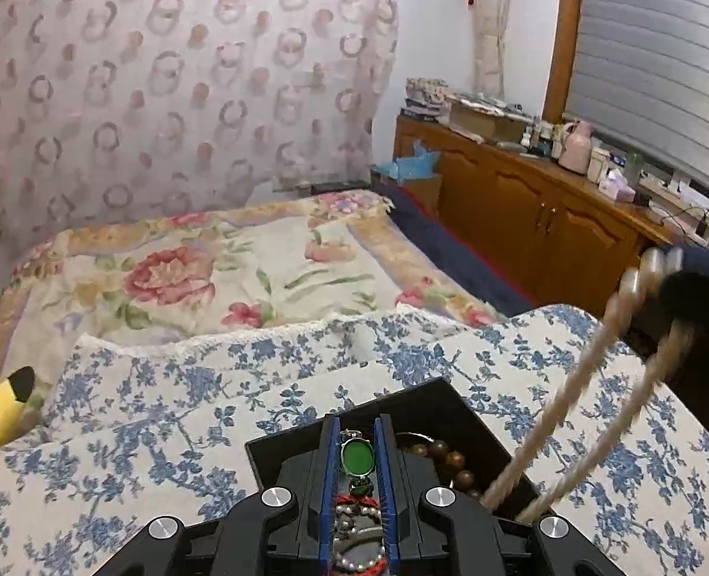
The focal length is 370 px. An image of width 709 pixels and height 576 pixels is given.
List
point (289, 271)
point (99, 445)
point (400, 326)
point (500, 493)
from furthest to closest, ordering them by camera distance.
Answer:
1. point (289, 271)
2. point (400, 326)
3. point (99, 445)
4. point (500, 493)

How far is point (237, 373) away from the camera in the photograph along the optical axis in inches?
21.77

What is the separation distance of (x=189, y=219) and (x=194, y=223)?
1.78 inches

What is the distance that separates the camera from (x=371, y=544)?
6.86 inches

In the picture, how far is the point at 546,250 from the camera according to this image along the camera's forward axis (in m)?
1.365

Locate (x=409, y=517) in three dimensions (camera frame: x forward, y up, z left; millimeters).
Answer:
(70, -51, -12)

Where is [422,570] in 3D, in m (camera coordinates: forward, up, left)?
(0.060, -0.059, -0.014)

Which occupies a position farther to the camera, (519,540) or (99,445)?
(99,445)

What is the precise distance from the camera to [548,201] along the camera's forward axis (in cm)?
131.0

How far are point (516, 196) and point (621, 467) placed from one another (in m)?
1.422

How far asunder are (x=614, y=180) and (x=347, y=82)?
1403 millimetres

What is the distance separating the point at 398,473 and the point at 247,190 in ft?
6.619

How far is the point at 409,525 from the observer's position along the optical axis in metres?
0.068

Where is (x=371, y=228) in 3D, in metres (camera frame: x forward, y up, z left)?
(1.171, 0.192, -0.053)

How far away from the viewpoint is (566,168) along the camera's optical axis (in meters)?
1.432

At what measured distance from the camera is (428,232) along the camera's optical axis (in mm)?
1183

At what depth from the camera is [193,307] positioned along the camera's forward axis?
785mm

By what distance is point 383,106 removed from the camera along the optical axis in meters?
2.001

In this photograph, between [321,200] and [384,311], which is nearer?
[384,311]

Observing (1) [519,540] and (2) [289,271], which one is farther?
(2) [289,271]

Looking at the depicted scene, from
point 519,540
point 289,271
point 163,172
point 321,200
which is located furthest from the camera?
point 163,172

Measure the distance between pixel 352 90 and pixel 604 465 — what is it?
2.034 m

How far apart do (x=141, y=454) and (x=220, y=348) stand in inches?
18.13
